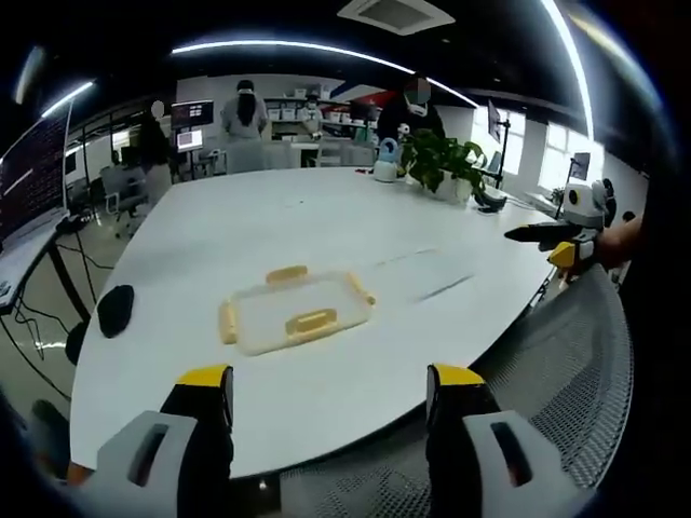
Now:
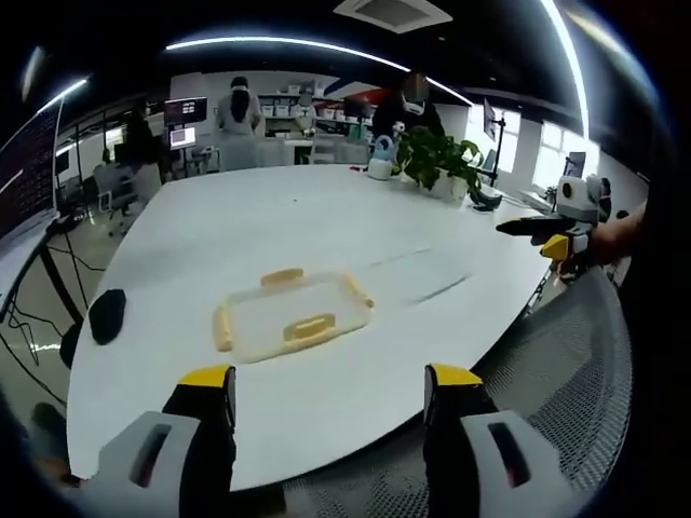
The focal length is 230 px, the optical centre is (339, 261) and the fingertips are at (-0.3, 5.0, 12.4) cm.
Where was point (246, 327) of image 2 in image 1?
[251, 322]
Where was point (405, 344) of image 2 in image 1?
[406, 341]
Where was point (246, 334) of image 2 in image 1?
[251, 327]
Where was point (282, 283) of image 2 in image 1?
[286, 280]
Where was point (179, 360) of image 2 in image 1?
[185, 354]
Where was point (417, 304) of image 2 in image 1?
[421, 302]
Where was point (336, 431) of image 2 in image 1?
[334, 422]
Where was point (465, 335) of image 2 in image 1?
[466, 332]
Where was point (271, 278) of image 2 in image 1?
[276, 276]
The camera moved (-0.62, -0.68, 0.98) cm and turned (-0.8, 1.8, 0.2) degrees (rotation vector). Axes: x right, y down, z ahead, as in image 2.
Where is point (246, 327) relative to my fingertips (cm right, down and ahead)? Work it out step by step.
Match in image 1: (251, 322)
Lens distortion: small
Without the rotation = (251, 322) rotated by (0.8, -1.8, -0.2) degrees = (243, 320)
Parallax in y = 320 - 327 = -7 px, too small to triangulate
Depth by eye ~ 25.4 cm
Right of the camera ~ -11.3 cm
Down from the camera ~ 8.1 cm
From the fingertips = (right, down, depth) - fingertips = (-11.3, 8.1, 25.4) - (-0.3, 5.0, 12.4) = (-11.0, 3.1, 13.0) cm
Between the fingers? no
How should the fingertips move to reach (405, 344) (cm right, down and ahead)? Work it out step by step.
Match in image 1: (406, 341)
Lens distortion: small
Without the rotation = (406, 341) rotated by (0.8, -1.8, -0.2) degrees = (398, 337)
Parallax in x = 398 - 405 = -7 px, too small to triangulate
Depth by eye ~ 25.7 cm
Right of the camera ~ 8.0 cm
Down from the camera ~ 10.1 cm
From the fingertips = (right, down, depth) - fingertips = (8.0, 10.1, 25.7) - (-0.3, 5.0, 12.4) = (8.3, 5.1, 13.3) cm
Between the fingers? no
